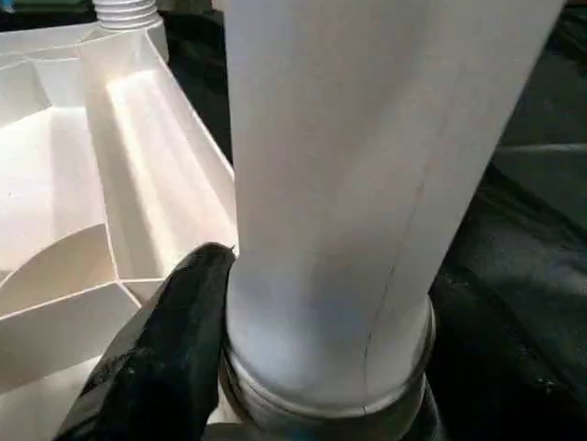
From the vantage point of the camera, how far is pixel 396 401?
78 mm

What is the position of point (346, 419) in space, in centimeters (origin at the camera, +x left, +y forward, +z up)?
(-1.1, 7.4, -4.1)

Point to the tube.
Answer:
(366, 182)

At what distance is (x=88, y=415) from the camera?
53mm

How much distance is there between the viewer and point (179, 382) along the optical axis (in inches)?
2.47

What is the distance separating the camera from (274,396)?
7.6 centimetres

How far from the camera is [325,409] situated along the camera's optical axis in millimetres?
74

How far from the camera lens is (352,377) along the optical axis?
7.3 cm

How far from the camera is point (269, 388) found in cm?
7.6

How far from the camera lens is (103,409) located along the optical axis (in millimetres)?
53

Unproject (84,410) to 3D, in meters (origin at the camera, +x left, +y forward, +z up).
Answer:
(0.031, 0.054, -0.028)
